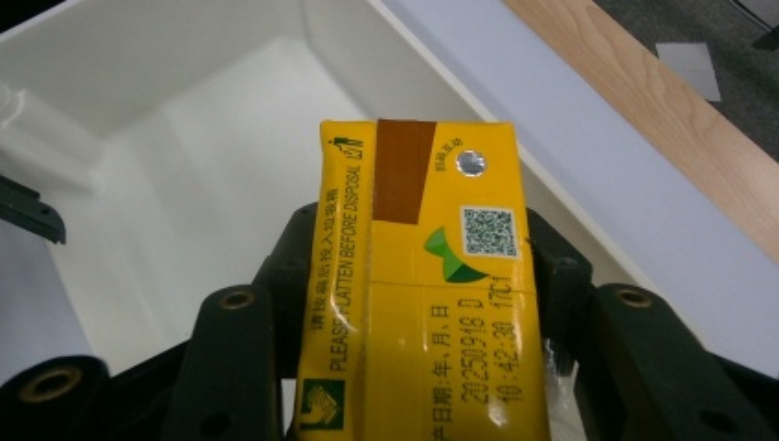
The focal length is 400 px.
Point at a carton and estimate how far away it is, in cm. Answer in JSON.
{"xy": [427, 276], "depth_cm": 7.5}
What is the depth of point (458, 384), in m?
0.067
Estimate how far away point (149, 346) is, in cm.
22.0
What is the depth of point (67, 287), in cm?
20.6
